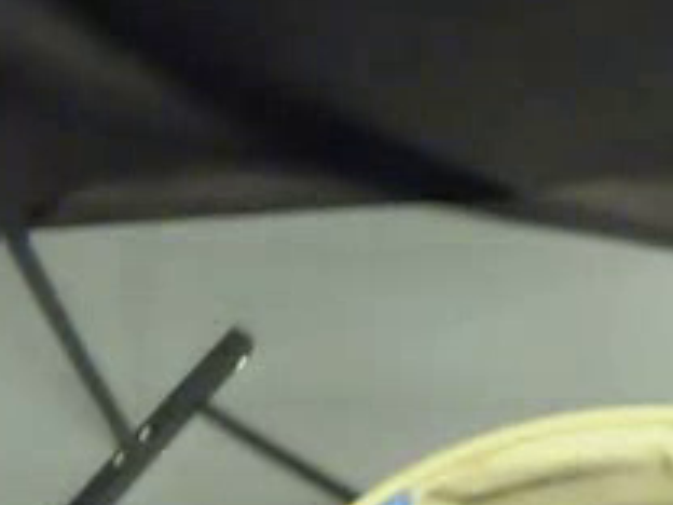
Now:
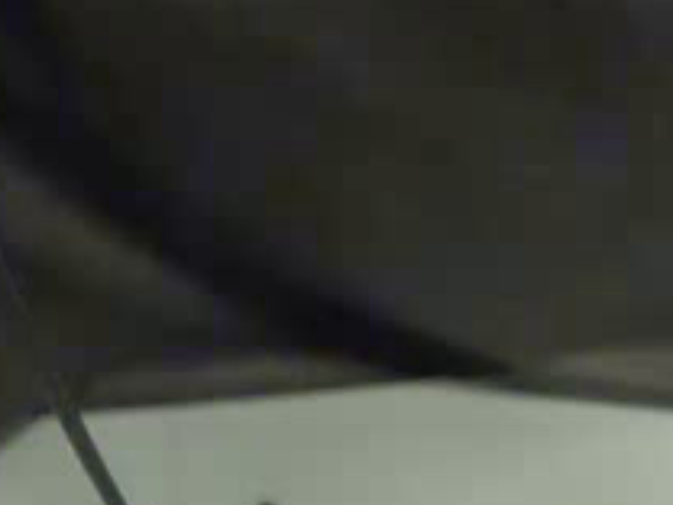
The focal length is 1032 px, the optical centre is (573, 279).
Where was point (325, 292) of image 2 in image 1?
[311, 102]
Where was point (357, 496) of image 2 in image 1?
[333, 327]
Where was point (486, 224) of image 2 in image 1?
[492, 40]
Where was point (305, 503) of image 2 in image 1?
[276, 332]
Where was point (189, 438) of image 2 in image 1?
[157, 257]
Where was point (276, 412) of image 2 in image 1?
[252, 232]
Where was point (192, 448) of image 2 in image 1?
[160, 268]
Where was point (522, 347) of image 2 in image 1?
[524, 172]
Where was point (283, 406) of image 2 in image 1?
[260, 225]
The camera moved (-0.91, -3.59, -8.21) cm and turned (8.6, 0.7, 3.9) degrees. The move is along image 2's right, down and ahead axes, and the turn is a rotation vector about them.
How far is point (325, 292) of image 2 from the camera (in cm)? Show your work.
Same point in image 1: (311, 102)
Lens distortion: too large to triangulate
Estimated depth ~ 98.1 cm
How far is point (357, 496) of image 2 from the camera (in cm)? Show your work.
Same point in image 1: (333, 327)
Lens distortion: too large to triangulate
Estimated depth ~ 108.2 cm
